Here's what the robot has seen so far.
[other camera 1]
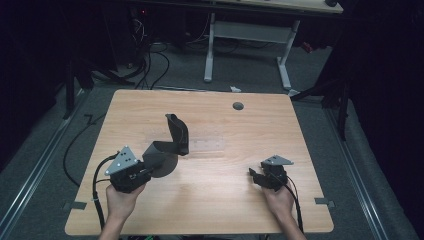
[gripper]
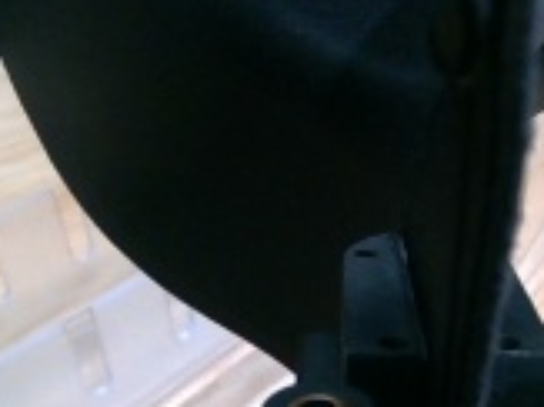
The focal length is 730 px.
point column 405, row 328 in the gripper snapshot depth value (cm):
8
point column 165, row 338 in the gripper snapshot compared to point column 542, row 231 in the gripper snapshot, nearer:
point column 165, row 338 in the gripper snapshot
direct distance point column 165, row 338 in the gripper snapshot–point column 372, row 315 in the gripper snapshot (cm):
29
